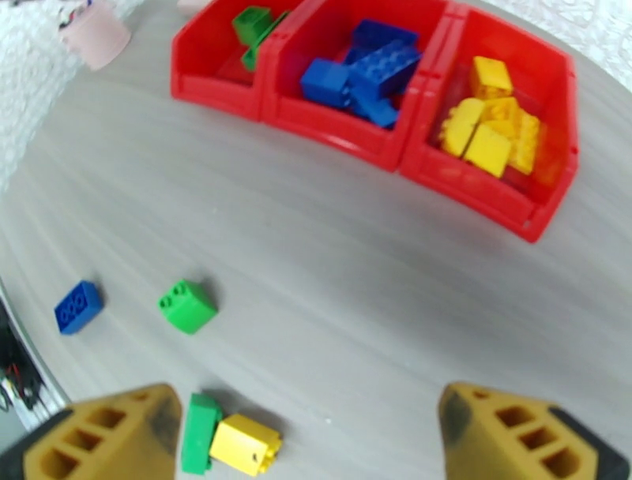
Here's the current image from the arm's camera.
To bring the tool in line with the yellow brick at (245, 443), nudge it left.
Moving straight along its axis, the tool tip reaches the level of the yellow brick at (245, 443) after 0.051 meters.
